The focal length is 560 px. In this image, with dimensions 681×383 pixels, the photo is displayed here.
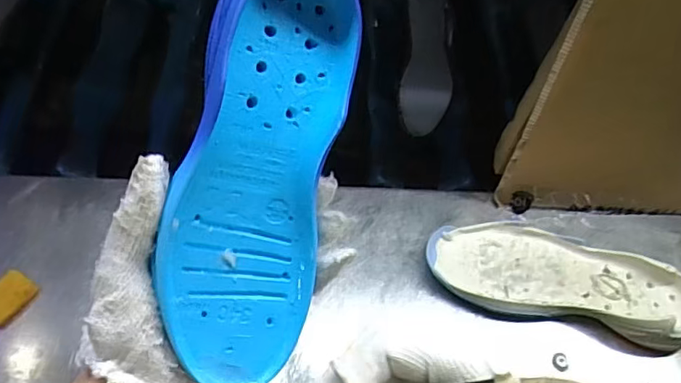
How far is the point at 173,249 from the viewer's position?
0.303 m

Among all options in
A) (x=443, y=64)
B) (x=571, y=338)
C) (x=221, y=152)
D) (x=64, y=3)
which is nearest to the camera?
(x=221, y=152)

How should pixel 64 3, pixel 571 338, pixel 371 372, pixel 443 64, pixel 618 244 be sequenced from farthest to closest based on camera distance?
pixel 64 3 → pixel 443 64 → pixel 618 244 → pixel 571 338 → pixel 371 372

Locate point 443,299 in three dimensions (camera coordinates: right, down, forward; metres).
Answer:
(0.108, 0.113, 0.589)

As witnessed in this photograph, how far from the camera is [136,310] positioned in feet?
0.978

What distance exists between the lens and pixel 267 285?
33.0cm

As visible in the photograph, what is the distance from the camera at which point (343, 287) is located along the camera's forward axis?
0.587 meters

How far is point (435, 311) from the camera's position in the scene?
58.3 cm

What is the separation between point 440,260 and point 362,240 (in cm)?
8.7

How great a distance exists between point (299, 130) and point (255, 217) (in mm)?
55

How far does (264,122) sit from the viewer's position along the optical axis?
0.308 metres

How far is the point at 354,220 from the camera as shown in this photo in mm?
630

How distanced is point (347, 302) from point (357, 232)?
8.2 cm

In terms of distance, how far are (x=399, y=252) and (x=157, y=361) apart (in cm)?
35.1

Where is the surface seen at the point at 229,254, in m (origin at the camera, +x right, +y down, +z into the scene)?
(-0.062, 0.036, 0.318)

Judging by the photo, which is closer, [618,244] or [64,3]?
[618,244]

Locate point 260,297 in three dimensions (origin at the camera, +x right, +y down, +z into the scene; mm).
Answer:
(-47, 62, 329)

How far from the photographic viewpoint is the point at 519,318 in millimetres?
573

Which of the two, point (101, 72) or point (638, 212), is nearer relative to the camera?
point (638, 212)

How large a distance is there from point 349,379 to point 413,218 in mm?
383

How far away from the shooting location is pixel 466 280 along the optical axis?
1.918 feet

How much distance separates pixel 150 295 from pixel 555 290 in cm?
43.3

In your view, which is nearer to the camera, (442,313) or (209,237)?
(209,237)
